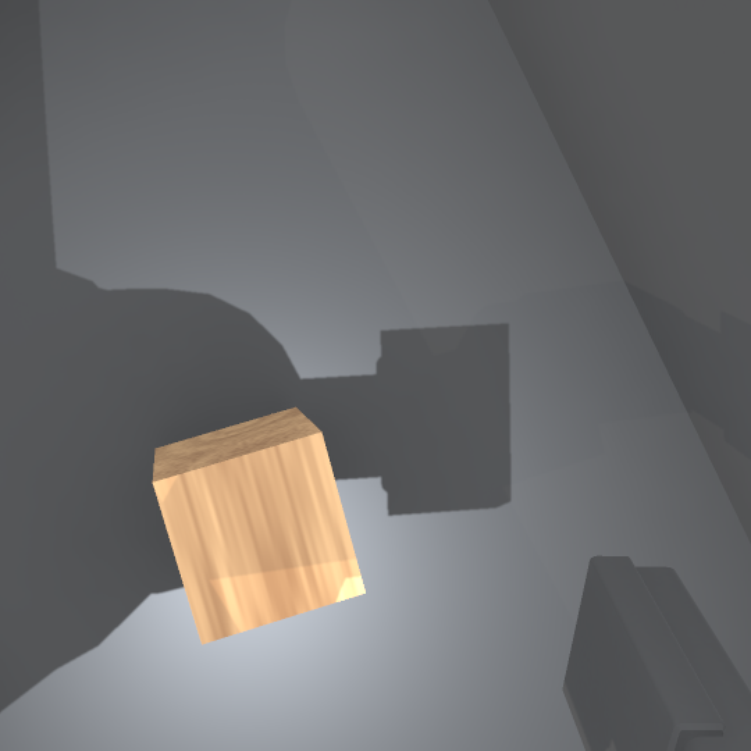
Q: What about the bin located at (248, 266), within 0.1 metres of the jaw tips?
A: Yes
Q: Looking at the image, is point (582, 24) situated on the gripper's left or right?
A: Right
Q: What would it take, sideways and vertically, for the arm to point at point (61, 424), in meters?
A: 0.045 metres to the left / 0.000 metres up
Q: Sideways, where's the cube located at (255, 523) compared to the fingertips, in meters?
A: 0.004 metres to the left
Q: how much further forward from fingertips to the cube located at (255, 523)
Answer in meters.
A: 0.028 metres
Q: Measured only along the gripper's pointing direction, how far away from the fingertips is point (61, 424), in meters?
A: 0.057 metres
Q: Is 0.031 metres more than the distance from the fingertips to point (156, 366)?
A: No
